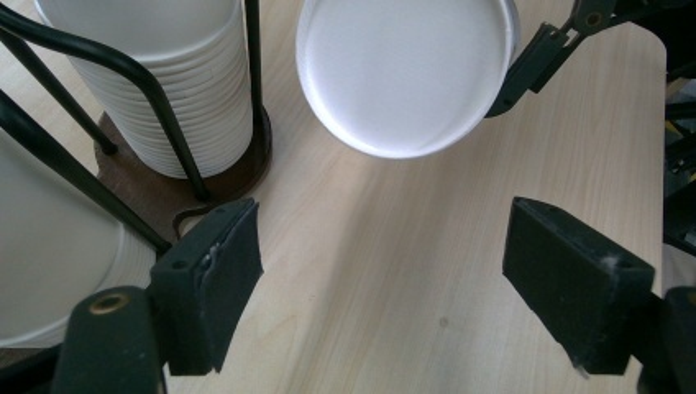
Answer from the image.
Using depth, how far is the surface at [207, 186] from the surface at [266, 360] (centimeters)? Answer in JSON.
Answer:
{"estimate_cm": 10.8}
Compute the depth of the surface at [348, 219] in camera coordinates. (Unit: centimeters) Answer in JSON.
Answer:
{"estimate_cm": 23.9}
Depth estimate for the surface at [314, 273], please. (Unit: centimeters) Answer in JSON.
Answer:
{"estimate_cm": 22.1}
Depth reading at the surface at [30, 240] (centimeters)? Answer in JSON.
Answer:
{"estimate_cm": 11.1}
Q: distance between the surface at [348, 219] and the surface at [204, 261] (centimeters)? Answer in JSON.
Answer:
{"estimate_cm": 17.3}
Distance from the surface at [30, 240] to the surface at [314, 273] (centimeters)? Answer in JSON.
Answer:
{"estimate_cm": 13.9}
